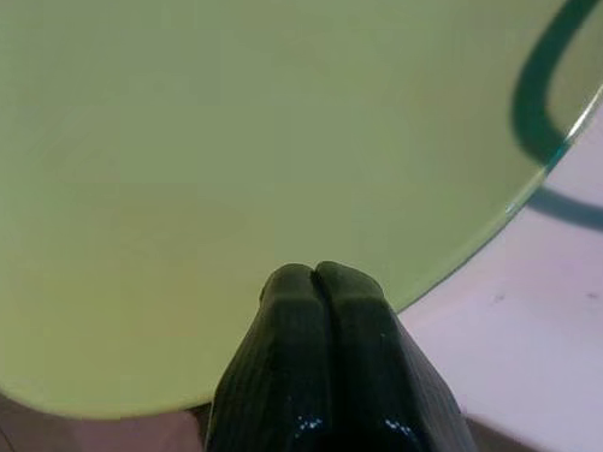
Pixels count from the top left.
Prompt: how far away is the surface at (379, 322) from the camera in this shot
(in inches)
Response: Approx. 2.8 inches

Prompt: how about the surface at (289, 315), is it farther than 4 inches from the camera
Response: Nope

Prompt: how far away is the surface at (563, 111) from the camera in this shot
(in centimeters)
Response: Approx. 9.9 centimeters

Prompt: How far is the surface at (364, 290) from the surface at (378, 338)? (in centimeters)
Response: Approx. 1.8 centimeters

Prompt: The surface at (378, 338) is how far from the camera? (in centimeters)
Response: Approx. 6.8 centimeters

